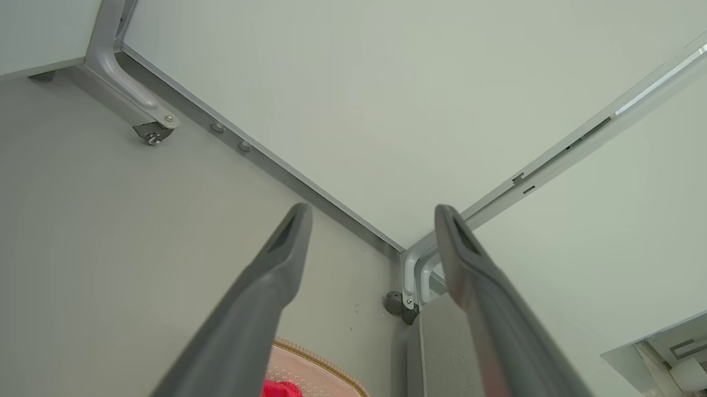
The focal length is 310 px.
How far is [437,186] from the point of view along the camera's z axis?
842mm

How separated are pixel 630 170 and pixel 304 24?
0.888m

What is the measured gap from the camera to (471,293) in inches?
3.02

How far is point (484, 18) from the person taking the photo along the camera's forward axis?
606 mm

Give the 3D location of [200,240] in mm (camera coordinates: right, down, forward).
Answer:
(-308, 86, 629)

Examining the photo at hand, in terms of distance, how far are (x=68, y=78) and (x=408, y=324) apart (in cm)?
101.8

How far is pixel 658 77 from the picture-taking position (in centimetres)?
63.4

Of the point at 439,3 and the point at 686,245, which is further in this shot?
the point at 686,245

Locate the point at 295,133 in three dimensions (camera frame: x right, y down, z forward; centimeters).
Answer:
(-14.6, -16.8, 79.2)

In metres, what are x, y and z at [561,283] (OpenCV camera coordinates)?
(0.706, 0.290, 1.002)

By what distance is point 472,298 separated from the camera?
76 millimetres

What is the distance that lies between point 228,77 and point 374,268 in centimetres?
65.5

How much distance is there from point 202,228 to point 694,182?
1.242 meters

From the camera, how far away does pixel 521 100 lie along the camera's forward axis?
69.4 cm

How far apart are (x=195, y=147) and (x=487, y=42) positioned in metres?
0.720

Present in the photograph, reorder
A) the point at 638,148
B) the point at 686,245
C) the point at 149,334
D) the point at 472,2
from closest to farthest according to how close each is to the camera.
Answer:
the point at 149,334 → the point at 472,2 → the point at 638,148 → the point at 686,245

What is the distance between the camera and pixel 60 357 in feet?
1.288

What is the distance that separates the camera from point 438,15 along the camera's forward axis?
613 mm

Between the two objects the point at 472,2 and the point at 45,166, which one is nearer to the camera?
the point at 45,166

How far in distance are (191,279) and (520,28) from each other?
32.21 inches

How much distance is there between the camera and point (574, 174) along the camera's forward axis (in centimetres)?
78.1

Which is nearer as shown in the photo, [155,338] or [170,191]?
[155,338]

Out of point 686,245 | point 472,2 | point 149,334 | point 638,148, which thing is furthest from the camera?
point 686,245
